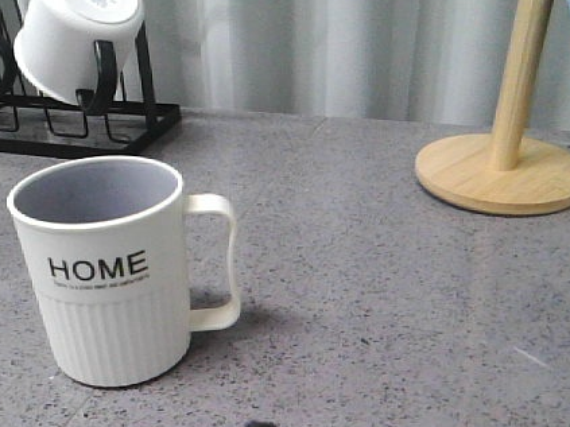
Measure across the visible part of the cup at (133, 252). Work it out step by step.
True span ≈ 11.6 cm
Edges: (104, 157), (169, 368)
Apparent span = √((169 - 104)² + (368 - 157)²) = 221 px
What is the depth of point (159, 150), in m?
0.625
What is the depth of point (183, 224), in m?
0.323
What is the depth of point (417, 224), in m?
0.475
